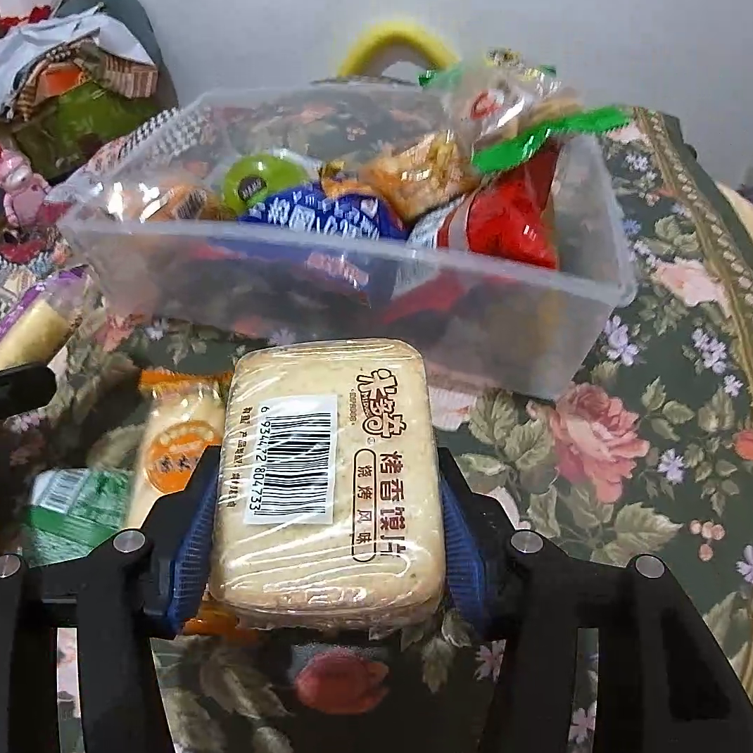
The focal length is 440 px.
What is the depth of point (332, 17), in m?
1.054
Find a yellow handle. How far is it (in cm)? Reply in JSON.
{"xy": [408, 33], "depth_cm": 102.4}
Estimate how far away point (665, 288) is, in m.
0.196
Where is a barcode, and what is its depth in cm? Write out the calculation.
Location: (295, 437)
Endpoints: (252, 458), (334, 461)
Size in the image = sqrt((334 - 252)**2 + (461 - 458)**2) = 82 px
Physical size ~ 2.0 cm
Distance from the camera = focal length * physical size / size in the image = 440 * 2.0 / 82 = 10.7 cm
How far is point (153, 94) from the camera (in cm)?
130.5
